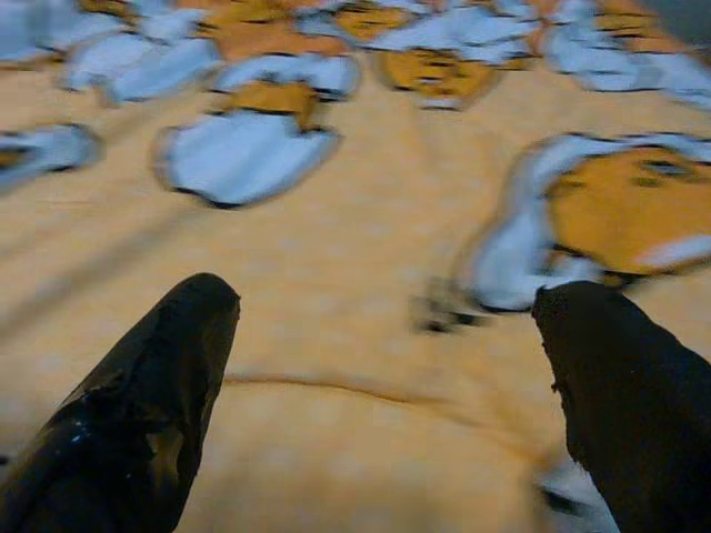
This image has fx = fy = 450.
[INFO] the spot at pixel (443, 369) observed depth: 215mm.
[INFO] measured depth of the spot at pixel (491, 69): 429mm.
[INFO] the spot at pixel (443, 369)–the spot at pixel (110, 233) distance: 204mm.
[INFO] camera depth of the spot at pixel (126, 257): 251mm.
